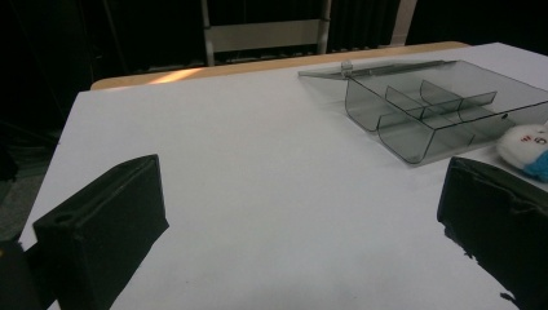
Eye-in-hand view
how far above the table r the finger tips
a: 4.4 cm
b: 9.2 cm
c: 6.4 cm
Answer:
b: 9.2 cm
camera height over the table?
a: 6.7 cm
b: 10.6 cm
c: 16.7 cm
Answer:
c: 16.7 cm
